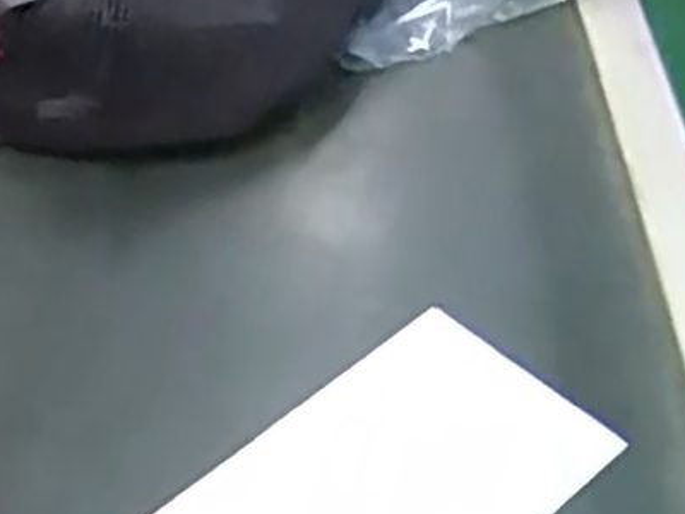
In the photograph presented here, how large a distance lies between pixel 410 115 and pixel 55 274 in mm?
186

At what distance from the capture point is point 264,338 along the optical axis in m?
0.503

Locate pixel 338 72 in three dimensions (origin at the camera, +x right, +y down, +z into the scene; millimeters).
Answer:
(-2, -91, 604)

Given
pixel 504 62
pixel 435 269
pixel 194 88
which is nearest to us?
pixel 435 269

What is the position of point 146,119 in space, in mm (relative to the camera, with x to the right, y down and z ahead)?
(-91, -64, 568)

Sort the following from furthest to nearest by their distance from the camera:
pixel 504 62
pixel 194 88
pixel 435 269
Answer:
pixel 504 62, pixel 194 88, pixel 435 269

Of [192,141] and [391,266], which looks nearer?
[391,266]

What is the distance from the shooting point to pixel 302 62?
0.580 m

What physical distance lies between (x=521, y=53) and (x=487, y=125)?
2.38 inches

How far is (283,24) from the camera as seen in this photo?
57.7 cm

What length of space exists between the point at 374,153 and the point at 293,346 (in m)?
0.123

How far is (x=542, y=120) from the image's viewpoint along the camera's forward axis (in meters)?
0.587

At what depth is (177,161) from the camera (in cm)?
57.6

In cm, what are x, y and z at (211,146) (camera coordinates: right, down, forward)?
(-6.2, -5.2, 57.6)

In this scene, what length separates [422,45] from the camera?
630 millimetres

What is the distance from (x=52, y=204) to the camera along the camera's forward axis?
0.563m

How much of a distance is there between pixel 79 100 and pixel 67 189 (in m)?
0.041

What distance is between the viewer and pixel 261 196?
56.1 centimetres

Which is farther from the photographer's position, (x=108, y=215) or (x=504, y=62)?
(x=504, y=62)

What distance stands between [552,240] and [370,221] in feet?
0.262

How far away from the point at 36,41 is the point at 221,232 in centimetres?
11.9

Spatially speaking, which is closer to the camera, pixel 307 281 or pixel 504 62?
pixel 307 281

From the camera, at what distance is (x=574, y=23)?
634mm
